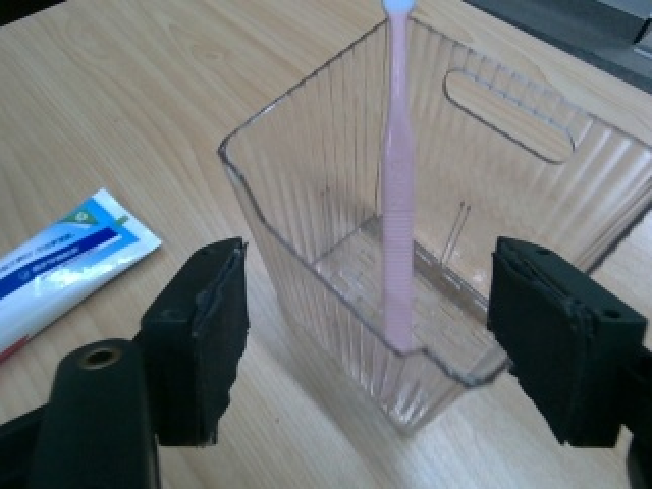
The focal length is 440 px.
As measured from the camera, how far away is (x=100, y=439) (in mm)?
52

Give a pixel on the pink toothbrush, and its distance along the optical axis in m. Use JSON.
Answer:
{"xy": [396, 204], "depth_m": 0.173}

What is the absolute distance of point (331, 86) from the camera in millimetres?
164

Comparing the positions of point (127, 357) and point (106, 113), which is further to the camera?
point (106, 113)

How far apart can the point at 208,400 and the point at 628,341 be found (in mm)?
68

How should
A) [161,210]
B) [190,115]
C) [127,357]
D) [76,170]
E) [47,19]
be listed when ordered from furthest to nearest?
1. [47,19]
2. [190,115]
3. [76,170]
4. [161,210]
5. [127,357]

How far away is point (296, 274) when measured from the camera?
15.8 cm

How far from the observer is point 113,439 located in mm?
52

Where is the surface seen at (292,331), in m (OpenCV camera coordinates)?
(-0.017, 0.043, 0.222)

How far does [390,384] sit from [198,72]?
286 millimetres

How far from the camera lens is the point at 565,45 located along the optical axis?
1.301 meters

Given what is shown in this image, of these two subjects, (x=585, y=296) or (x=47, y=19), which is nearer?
(x=585, y=296)

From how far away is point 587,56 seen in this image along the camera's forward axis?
127.2 cm

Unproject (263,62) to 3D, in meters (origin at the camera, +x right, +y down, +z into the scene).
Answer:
(-0.048, -0.141, 0.343)

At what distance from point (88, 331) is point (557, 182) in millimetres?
227

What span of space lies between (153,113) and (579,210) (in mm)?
280

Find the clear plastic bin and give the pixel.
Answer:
(553, 174)

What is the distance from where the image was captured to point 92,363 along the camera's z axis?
6.7 cm

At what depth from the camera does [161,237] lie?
0.258 metres
